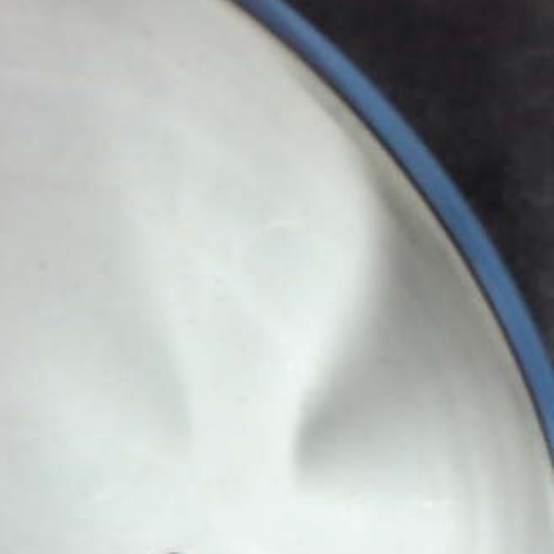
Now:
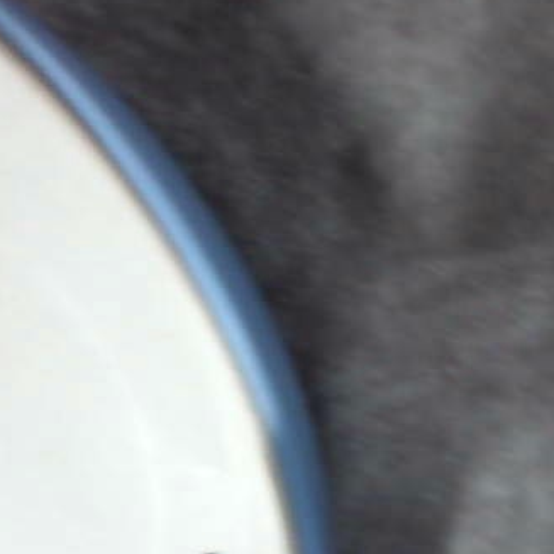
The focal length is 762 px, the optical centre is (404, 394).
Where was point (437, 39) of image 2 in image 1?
out of view
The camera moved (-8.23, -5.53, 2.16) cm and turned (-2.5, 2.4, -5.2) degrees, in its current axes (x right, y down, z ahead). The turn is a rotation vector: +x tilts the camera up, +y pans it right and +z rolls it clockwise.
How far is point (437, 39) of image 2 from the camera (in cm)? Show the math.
Same point in image 1: out of view, so can't triangulate
Estimated depth ≈ 9.9 cm
